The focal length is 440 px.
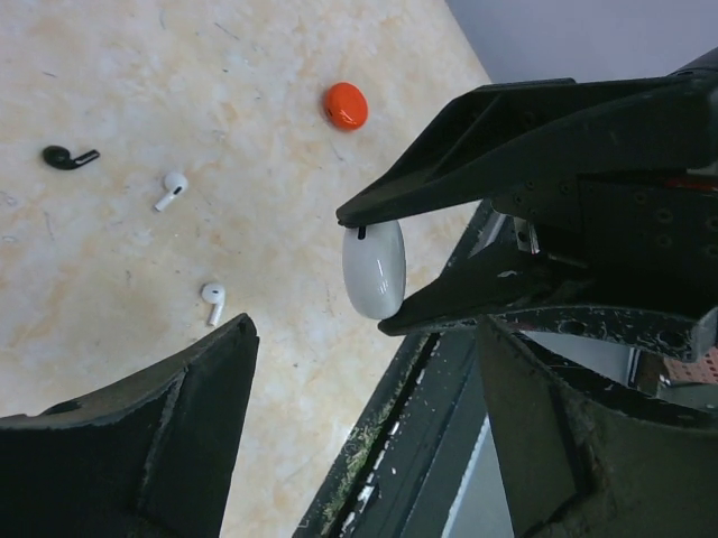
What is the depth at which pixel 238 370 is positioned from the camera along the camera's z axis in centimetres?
12.4

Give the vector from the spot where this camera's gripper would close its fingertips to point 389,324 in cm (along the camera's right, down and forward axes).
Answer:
(1.0, 0.5, 4.2)

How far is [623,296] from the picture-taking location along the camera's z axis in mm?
161

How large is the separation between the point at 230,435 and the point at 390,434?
34.0cm

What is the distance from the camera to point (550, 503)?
0.087 metres

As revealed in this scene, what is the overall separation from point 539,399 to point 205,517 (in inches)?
3.17

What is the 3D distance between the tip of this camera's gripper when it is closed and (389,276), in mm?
31

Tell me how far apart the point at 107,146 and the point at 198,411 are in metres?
0.283

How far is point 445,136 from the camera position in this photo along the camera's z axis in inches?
7.36

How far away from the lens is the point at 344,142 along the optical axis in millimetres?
455

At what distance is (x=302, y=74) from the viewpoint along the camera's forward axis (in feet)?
1.423

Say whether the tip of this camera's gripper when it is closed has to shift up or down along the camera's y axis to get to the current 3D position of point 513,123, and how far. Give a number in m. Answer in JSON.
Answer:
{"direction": "up", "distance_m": 0.076}

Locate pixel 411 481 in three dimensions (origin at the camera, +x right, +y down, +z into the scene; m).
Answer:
(0.046, 0.211, 0.435)

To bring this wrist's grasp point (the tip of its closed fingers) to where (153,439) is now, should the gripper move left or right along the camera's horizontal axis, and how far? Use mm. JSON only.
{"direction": "left", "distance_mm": 38}

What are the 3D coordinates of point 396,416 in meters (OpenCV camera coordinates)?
(0.032, 0.148, 0.442)

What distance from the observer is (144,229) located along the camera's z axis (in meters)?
0.314

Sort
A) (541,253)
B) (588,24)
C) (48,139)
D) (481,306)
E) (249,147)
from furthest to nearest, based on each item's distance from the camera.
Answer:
(588,24) > (249,147) > (48,139) > (541,253) > (481,306)

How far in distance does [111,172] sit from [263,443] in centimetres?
23.2

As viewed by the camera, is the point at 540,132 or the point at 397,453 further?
the point at 397,453

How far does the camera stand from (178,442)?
0.086 meters

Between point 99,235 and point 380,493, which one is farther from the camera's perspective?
point 380,493

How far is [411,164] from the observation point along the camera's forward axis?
18.0cm

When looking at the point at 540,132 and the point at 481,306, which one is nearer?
the point at 540,132

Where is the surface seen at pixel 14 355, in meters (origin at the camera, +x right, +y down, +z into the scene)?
(-0.207, 0.051, 0.256)

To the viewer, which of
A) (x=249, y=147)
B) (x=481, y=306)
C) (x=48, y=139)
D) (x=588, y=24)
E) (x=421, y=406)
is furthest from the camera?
(x=588, y=24)

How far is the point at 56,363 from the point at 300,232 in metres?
0.209

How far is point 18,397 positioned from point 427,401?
35.2 centimetres
